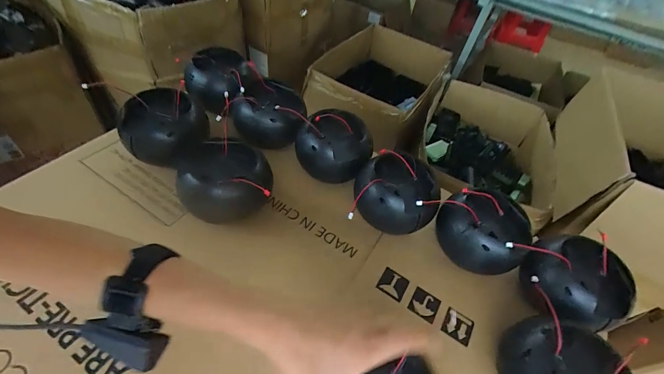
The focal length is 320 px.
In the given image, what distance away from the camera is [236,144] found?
19.12 inches

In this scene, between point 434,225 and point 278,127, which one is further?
point 278,127

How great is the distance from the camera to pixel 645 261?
28.65 inches

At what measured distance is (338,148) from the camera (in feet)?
1.753

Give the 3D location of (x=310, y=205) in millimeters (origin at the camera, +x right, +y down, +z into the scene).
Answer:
(-36, 31, 528)

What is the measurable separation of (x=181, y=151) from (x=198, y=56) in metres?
0.219

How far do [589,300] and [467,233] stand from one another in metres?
0.161

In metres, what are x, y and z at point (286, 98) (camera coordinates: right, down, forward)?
(-0.085, -0.164, 0.594)

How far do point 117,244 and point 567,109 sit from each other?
1.255 m

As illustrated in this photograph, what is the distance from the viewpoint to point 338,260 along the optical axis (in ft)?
1.557

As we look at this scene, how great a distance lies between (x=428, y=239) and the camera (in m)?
0.486

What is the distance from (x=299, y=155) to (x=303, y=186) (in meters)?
0.054

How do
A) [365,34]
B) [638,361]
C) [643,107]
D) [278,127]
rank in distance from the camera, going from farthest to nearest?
[643,107]
[365,34]
[638,361]
[278,127]

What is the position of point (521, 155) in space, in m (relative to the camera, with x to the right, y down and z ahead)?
(0.734, -0.120, 1.237)

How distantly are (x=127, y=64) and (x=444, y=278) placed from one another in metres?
1.102

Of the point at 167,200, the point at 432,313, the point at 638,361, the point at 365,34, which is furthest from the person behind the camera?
the point at 365,34

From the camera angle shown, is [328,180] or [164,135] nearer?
[164,135]

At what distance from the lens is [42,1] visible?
3.436 feet

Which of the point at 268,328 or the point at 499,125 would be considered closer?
the point at 268,328

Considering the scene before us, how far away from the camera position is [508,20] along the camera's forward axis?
7.408ft

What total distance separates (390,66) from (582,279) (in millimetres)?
1278

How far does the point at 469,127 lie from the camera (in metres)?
1.224

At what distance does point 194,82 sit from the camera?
1.950ft
